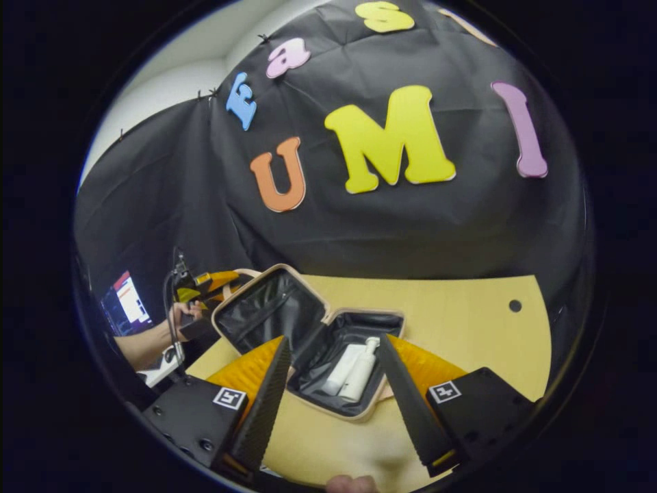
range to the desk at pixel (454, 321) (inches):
21.2
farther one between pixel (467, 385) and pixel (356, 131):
pixel (356, 131)
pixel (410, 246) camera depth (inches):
30.3
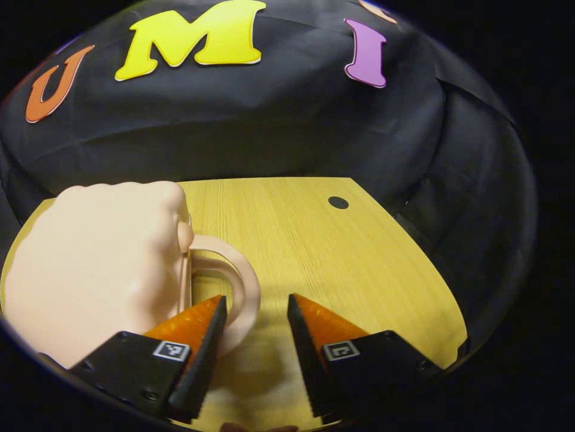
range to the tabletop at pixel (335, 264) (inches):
11.3
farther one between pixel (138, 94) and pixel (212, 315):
pixel (138, 94)
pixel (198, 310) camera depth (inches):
4.0
